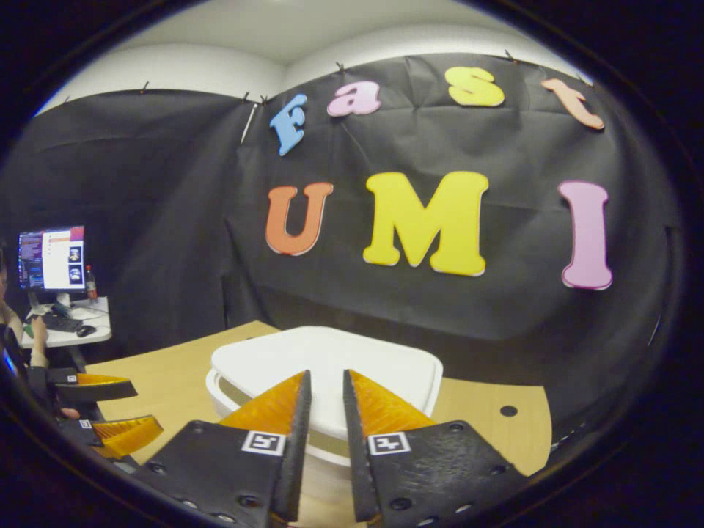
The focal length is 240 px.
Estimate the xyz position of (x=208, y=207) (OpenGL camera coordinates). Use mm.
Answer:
(-693, 326, -952)

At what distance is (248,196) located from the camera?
976 mm

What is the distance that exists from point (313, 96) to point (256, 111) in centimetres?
45.7

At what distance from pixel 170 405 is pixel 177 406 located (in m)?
0.022

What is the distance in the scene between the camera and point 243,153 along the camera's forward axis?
39.25 inches

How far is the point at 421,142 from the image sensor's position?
0.583 meters

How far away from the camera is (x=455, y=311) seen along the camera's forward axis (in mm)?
552

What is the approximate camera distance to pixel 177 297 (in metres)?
0.882

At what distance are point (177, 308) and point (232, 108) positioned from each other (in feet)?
4.215

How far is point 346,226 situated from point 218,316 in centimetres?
86.1

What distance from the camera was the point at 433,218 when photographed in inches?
22.92

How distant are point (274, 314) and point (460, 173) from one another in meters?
0.877

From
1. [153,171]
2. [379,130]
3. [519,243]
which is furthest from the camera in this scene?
[153,171]

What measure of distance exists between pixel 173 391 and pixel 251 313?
0.605 meters

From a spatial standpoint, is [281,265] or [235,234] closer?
[281,265]

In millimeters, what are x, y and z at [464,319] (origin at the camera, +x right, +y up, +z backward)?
(295, -158, -539)

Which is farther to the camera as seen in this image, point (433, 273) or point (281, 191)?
point (281, 191)

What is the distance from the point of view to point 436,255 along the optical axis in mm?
581

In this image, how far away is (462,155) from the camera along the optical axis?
1.719 feet

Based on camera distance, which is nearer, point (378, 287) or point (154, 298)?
point (378, 287)

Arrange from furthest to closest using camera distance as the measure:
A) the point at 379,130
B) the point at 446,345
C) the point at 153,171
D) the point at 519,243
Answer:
the point at 153,171
the point at 379,130
the point at 446,345
the point at 519,243

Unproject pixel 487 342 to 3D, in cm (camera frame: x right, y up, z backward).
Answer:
(36.1, -22.8, -50.4)

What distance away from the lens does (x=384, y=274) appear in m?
0.660
